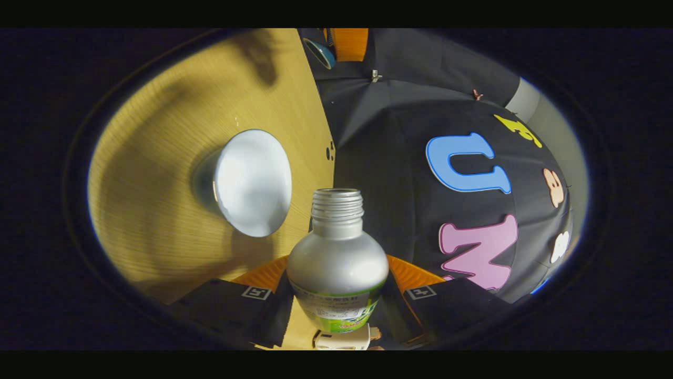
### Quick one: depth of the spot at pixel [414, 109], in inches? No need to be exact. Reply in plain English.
The distance between the lens and the spot at pixel [414, 109] is 17 in.

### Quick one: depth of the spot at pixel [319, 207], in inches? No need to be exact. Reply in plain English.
The distance between the lens and the spot at pixel [319, 207] is 4 in.

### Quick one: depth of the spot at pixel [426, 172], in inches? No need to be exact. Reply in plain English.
The distance between the lens and the spot at pixel [426, 172] is 17 in.

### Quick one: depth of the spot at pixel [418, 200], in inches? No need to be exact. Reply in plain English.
The distance between the lens and the spot at pixel [418, 200] is 18 in.

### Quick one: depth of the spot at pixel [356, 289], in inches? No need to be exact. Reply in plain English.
The distance between the lens and the spot at pixel [356, 289] is 3 in.

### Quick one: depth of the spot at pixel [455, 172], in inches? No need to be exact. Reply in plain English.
The distance between the lens and the spot at pixel [455, 172] is 16 in.

